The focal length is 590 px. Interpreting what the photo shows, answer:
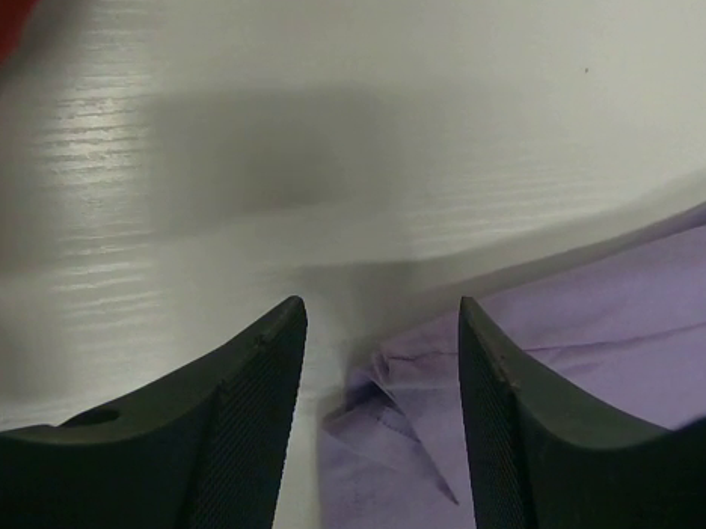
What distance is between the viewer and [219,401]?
87mm

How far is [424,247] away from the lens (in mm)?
192

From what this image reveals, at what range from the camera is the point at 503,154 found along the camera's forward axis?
0.188 metres

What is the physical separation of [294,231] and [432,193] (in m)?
0.045

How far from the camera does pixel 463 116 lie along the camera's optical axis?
182mm

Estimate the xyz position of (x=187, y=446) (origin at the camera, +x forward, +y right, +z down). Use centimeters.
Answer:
(7.1, -1.9, 2.1)

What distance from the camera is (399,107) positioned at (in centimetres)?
17.6

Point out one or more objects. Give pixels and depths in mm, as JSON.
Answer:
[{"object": "table", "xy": [522, 26], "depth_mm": 177}, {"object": "lavender t-shirt", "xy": [673, 314], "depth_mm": 224}]

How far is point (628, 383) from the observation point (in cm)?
22.8

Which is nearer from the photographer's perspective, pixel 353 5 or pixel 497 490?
pixel 497 490

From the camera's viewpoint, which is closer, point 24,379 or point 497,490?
point 497,490

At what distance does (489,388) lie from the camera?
93 mm

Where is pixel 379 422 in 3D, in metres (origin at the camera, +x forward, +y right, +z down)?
(0.207, 0.009, 0.055)

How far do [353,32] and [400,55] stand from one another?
15 millimetres

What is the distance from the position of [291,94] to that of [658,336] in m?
0.168

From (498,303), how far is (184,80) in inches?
4.82

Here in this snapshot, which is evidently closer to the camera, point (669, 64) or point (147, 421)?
point (147, 421)

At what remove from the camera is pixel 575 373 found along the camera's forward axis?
22.1 cm
